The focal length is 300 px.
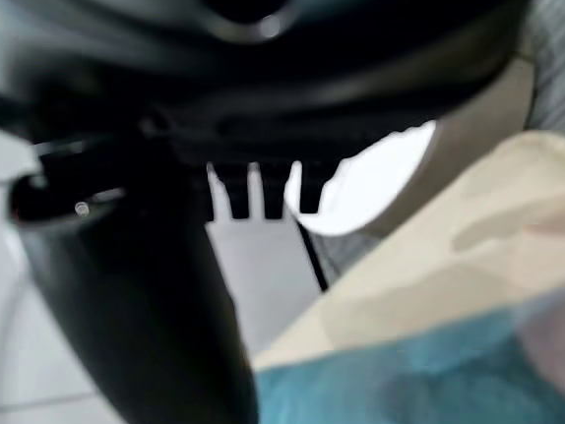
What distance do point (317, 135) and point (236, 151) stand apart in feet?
0.071

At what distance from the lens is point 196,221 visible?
0.241 ft

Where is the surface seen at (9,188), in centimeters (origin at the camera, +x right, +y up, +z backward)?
(-6.4, 0.6, -6.7)

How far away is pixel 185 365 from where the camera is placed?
77mm

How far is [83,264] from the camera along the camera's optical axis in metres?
0.060

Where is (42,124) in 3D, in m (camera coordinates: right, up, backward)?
(-0.046, 0.017, -0.055)

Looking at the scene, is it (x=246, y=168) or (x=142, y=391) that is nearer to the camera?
(x=142, y=391)

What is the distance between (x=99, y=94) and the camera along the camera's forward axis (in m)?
0.051

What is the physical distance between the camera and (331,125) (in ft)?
0.216

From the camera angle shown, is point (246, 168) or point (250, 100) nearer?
point (250, 100)

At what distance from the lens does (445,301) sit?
0.252 meters

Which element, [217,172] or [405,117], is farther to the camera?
[217,172]

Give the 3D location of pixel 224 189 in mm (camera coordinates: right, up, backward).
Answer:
(-29, 11, -148)

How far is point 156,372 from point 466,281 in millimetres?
251

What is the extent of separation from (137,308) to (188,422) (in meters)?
0.043

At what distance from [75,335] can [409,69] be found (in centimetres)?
9.1

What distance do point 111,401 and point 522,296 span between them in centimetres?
25.8

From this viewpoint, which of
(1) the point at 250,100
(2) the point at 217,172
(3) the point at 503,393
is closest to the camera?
(1) the point at 250,100

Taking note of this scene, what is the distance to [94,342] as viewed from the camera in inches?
2.71

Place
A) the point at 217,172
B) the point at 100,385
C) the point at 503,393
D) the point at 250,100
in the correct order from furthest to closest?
1. the point at 503,393
2. the point at 217,172
3. the point at 100,385
4. the point at 250,100

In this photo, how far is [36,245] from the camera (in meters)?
0.059

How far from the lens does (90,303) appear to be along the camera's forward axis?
0.063 meters

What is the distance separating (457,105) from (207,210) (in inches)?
3.73
